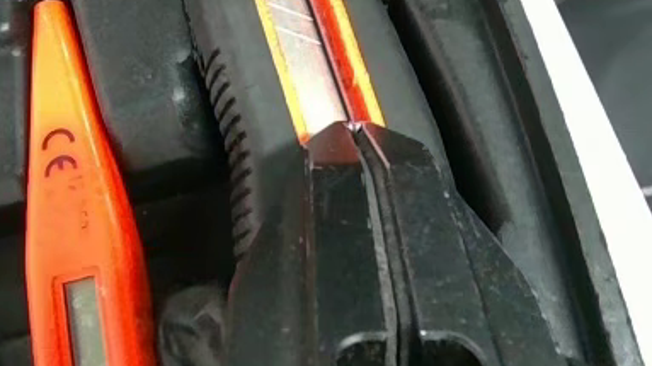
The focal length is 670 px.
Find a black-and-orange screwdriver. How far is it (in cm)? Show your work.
Position in the image: (89, 302)
Endpoints: (26, 240), (136, 228)
Span in pixels = √((136 − 26)² + (240 − 228)²) = 111 px
Real span ≈ 1.7 cm
Distance = focal length × real span ÷ span in pixels = 670 × 1.7 ÷ 111 = 10.3 cm
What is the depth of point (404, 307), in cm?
6.2
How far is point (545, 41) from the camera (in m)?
0.13
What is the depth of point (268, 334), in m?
0.06
